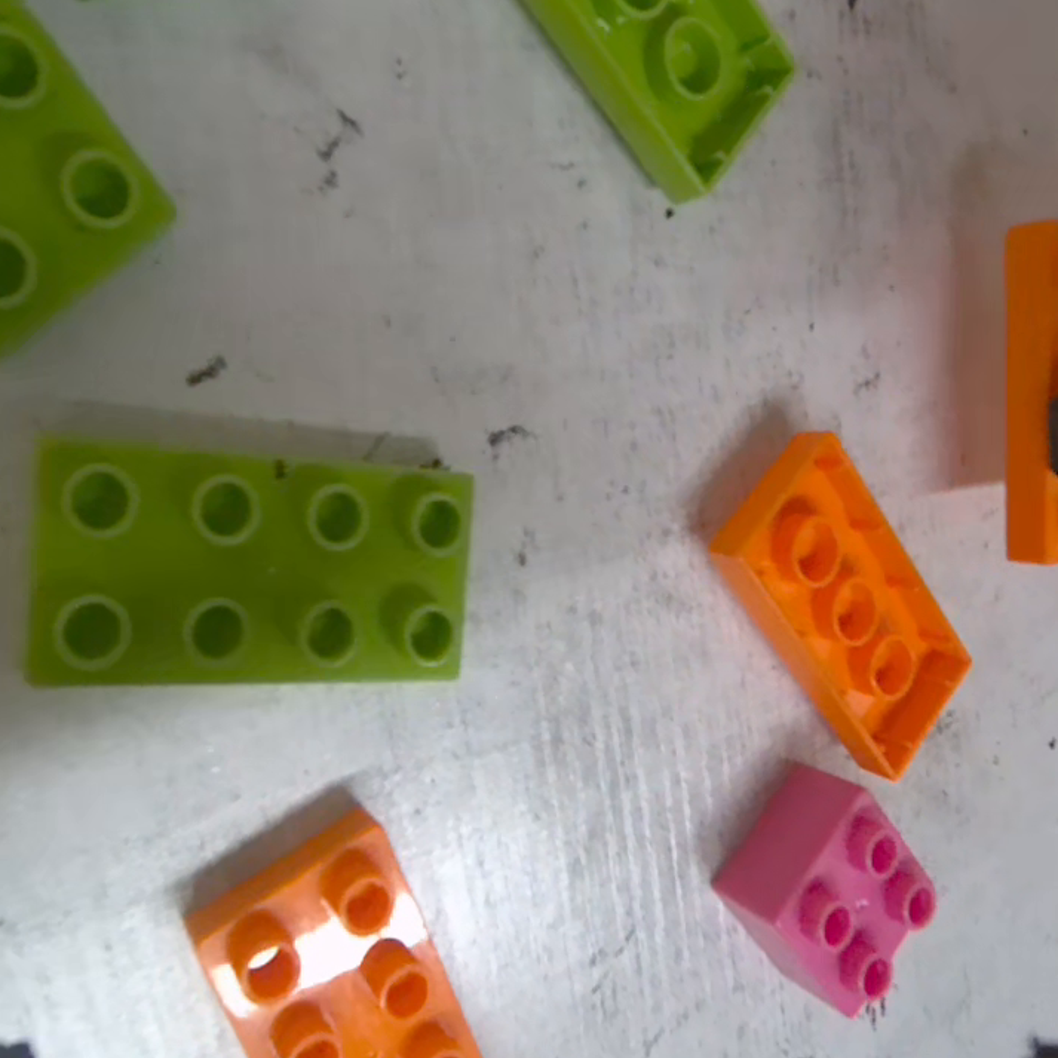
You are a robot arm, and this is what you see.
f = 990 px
**Ranking the objects by how close they appear to the image's bottom edge, closest first, does the orange brick seen at (805, 552) rank above the pink brick seen at (824, 880)?**
no

**If the pink brick seen at (824, 880) were pushed sideways toward the image's middle, would it go left or right?**
left

